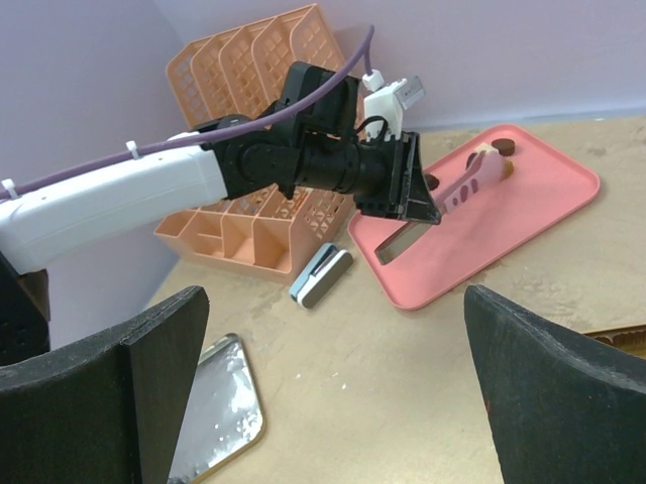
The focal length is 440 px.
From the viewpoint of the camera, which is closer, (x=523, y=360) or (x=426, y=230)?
(x=523, y=360)

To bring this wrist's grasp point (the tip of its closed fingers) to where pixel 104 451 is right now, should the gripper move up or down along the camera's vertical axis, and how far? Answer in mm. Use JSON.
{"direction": "down", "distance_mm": 23}

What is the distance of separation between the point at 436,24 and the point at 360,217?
30.8 centimetres

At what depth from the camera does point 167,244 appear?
84.5cm

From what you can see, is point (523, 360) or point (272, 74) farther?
point (272, 74)

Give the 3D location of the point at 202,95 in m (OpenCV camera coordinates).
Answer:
(-0.223, -0.272, 0.824)

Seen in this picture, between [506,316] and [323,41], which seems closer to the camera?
[506,316]

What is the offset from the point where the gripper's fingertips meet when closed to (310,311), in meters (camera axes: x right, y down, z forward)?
(-0.022, 0.083, 0.488)

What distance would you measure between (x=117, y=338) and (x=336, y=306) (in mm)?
530

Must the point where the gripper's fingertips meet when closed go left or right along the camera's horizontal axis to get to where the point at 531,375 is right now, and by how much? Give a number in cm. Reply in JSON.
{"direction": "right", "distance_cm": 4.3}

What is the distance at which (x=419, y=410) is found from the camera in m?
0.47

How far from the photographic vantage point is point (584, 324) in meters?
0.44

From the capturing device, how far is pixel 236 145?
1.289 ft

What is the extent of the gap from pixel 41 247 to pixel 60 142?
1.604ft

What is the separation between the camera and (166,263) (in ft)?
3.07

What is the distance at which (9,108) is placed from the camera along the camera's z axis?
70.2 cm

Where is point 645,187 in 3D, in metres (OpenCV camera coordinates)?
(0.385, -0.066, 0.505)

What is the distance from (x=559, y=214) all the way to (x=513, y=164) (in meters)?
0.12

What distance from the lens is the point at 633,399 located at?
0.203 feet

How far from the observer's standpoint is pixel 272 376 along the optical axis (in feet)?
1.95

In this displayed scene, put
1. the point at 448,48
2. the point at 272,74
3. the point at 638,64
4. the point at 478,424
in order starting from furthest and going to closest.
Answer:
the point at 272,74, the point at 448,48, the point at 638,64, the point at 478,424

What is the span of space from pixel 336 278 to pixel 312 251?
63 millimetres

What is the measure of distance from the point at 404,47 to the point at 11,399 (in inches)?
29.14

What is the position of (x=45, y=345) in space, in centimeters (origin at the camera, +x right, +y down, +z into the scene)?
(-23.6, 8.8, 37.7)

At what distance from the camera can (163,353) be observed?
0.11 meters

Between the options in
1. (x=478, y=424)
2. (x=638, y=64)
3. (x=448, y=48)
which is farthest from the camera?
(x=448, y=48)

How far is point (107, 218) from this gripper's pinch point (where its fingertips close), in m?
0.29
